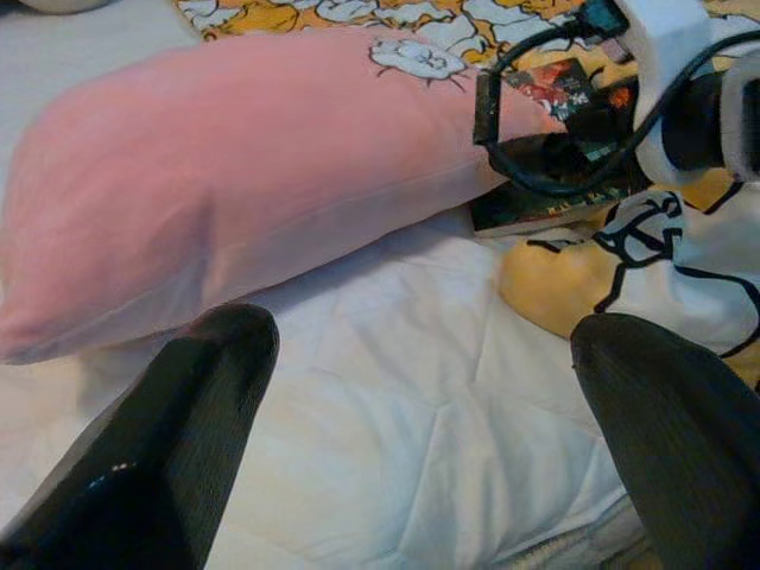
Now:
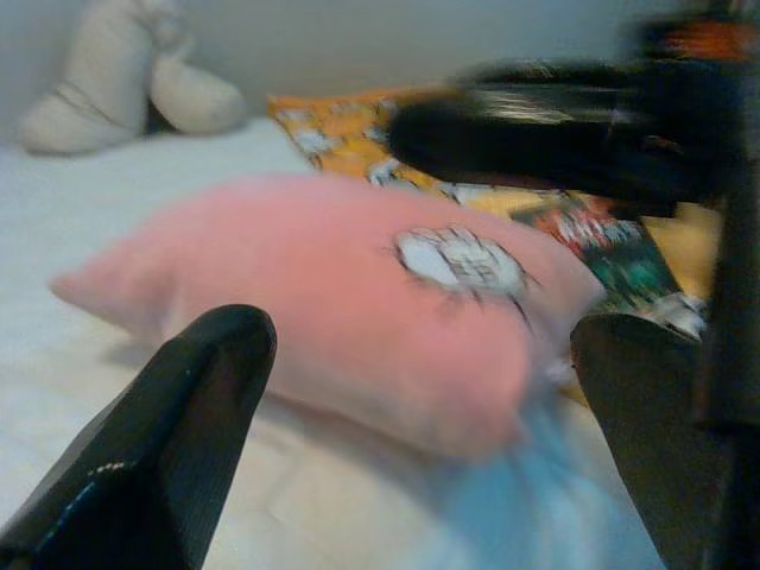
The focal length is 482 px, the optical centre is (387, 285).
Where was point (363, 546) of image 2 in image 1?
[306, 517]
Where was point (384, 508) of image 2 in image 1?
[324, 471]
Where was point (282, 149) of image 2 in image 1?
[169, 25]
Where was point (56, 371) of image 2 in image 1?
out of view
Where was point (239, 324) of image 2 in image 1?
on the gripper
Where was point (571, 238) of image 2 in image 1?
hidden
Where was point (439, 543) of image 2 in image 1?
[388, 497]
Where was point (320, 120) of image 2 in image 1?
out of view
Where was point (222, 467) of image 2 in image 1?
on the gripper
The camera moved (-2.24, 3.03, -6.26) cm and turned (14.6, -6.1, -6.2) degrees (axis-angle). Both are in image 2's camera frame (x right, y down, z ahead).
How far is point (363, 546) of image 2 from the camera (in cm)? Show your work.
Match in image 1: (306, 517)
Lens distortion: small
With the camera's turn undone = (306, 517) rotated by (-14.6, 6.1, 6.2) degrees = (313, 678)
Disparity in y = 678 − 546 = 132 px
Pixels from centre = 678 − 285 = 393 px
Depth = (focal length × move down − pixels from centre × move ahead) ÷ disparity = (482 × 3.03 − 393 × (-6.26)) ÷ 132 = (1460.46 − (-2460.18)) ÷ 132 = 3920.64 ÷ 132 = 29.7 cm
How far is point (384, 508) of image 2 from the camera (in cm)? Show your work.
Match in image 1: (324, 471)
Lens distortion: small
With the camera's turn undone = (324, 471) rotated by (-14.6, 6.1, 6.2) degrees = (341, 621)
Disparity in y = 621 − 508 = 113 px
Pixels from centre = 621 − 285 = 336 px
Depth = (focal length × move down − pixels from centre × move ahead) ÷ disparity = (482 × 3.03 − 336 × (-6.26)) ÷ 113 = (1460.46 − (-2103.36)) ÷ 113 = 3563.82 ÷ 113 = 31.5 cm
